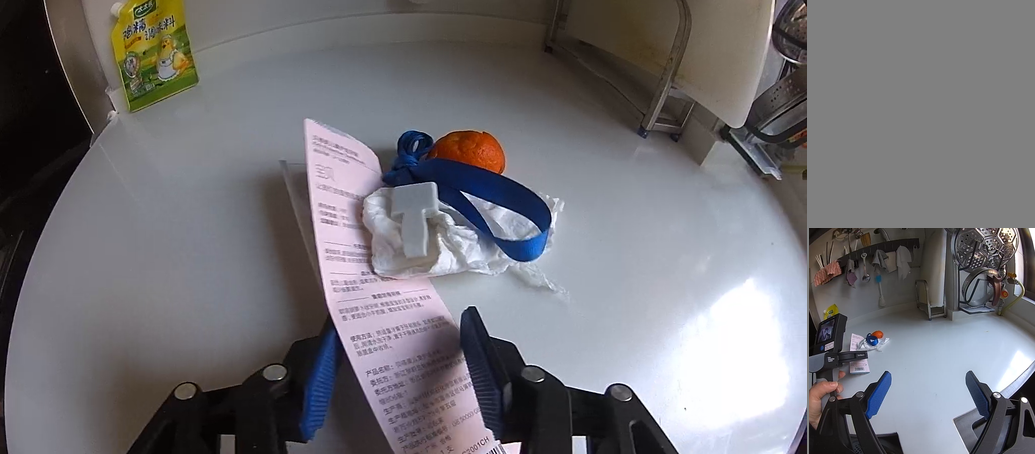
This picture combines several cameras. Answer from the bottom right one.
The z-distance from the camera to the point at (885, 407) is 6.4 inches.
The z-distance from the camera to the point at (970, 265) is 11.2 inches.
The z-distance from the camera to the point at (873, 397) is 2.7 inches.
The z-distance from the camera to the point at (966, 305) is 15.4 inches.
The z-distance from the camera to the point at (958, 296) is 15.0 inches.
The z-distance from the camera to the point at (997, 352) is 9.7 inches.
